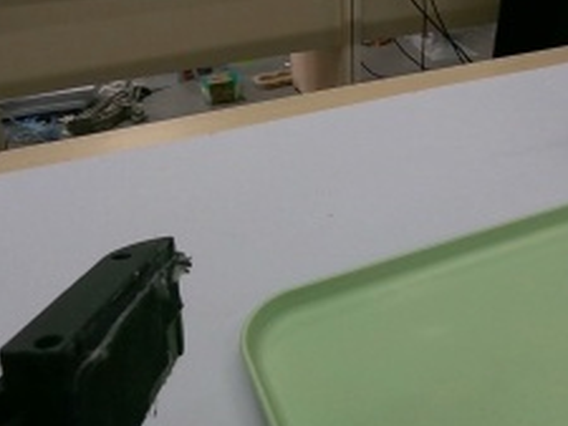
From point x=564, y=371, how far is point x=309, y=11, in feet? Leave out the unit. 5.4
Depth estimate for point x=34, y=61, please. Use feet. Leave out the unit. 5.2
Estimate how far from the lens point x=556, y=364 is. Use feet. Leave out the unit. 0.8
